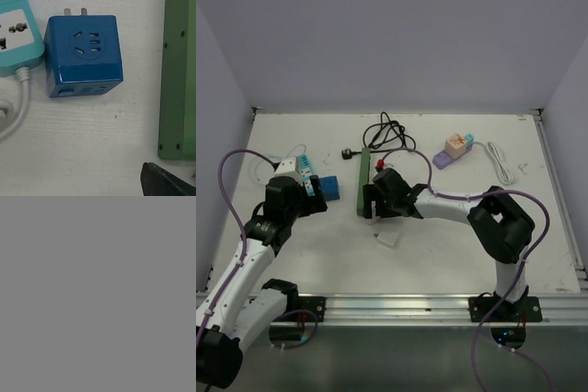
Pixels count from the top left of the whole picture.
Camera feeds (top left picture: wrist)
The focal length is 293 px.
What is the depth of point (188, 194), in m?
0.10
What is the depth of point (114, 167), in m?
0.29
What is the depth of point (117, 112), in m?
0.30
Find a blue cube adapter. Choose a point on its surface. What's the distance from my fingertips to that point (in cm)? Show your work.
Where the fingertips would meet: pixel (57, 168), depth ≈ 14.8 cm
Blue cube adapter: pixel (84, 57), depth ≈ 24.0 cm
Ahead = object depth - fingertip depth = 24.0 - 14.8 = 9.2 cm
Right of the fingertips ≈ 1.7 cm
Down from the fingertips ≈ -7.6 cm
Total distance = √(ahead² + right² + down²) = √(9.2² + 1.7² + (-7.6)²) = 12.1 cm
